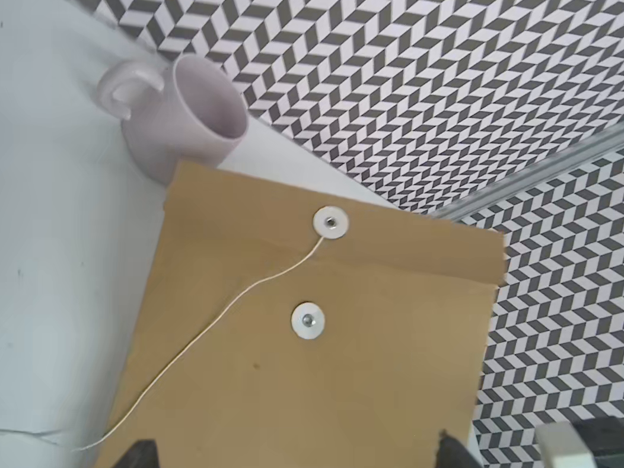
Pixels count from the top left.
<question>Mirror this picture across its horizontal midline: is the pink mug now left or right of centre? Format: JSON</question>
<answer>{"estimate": "left"}</answer>
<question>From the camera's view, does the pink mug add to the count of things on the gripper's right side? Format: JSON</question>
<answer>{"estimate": "no"}</answer>
